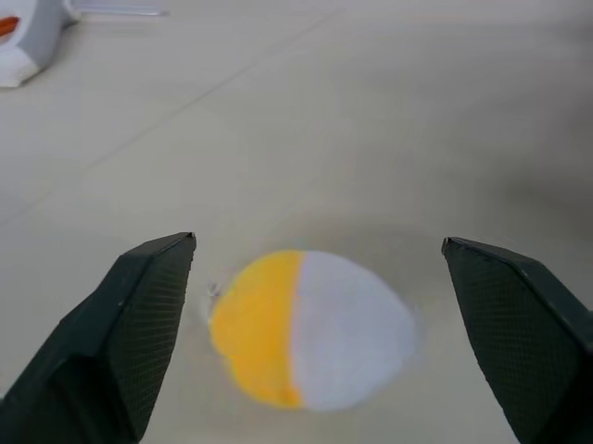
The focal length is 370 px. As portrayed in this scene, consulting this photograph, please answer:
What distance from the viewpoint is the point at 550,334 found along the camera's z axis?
0.205 ft

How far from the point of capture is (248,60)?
1.144ft

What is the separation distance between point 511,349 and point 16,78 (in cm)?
49.4

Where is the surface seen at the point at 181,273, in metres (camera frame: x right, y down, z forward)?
(-0.029, 0.013, 0.093)

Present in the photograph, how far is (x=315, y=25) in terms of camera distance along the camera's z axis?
367 millimetres

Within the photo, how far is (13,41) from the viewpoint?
0.37 meters

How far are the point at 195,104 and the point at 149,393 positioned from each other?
0.29 meters

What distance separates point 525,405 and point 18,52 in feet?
1.61

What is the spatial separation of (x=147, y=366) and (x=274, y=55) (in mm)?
336

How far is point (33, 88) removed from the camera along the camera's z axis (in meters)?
0.38

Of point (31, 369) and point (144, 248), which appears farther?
point (144, 248)

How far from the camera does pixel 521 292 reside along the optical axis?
0.07 meters

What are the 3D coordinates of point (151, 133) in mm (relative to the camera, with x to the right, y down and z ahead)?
(-123, -77, 307)

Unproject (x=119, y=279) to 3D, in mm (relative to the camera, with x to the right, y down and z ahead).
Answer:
(-33, 11, 68)

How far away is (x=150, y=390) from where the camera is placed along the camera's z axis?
0.07 m

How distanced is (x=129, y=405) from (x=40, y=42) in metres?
0.47

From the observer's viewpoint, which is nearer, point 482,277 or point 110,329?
point 110,329

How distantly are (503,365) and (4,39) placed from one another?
533 mm

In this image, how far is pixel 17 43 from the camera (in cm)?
36.5

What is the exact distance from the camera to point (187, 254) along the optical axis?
99 millimetres
